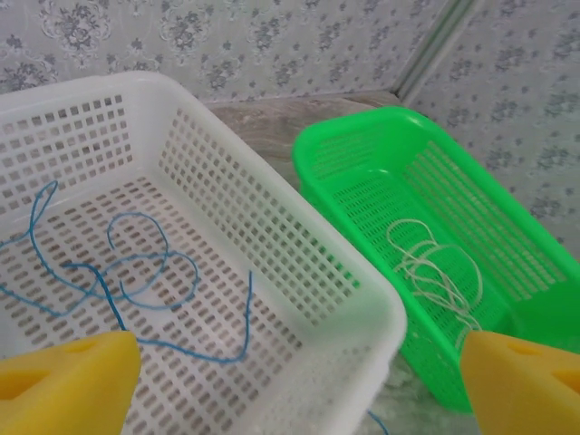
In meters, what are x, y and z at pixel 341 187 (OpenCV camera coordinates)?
(0.065, -0.043, 0.499)

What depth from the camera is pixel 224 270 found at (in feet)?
1.202

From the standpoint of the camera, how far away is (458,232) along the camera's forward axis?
0.511m

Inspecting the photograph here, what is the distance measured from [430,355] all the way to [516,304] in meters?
0.219

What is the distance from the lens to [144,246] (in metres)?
0.350

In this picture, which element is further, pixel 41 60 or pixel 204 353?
pixel 41 60

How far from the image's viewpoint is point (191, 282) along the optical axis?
34.7 centimetres

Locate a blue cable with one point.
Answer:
[135,272]

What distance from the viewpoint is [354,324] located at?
0.313 m

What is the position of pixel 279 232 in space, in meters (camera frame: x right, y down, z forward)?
(-0.014, 0.014, 0.338)

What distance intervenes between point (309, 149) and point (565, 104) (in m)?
0.454

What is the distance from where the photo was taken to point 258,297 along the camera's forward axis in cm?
36.2

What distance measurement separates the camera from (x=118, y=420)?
8.5cm

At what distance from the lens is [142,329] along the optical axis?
1.008 feet

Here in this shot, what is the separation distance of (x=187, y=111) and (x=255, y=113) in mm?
204

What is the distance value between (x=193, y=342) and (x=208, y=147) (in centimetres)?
18.4

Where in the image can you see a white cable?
(435, 272)

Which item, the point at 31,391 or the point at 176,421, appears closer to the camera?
the point at 31,391

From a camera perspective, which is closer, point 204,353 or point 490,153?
point 204,353
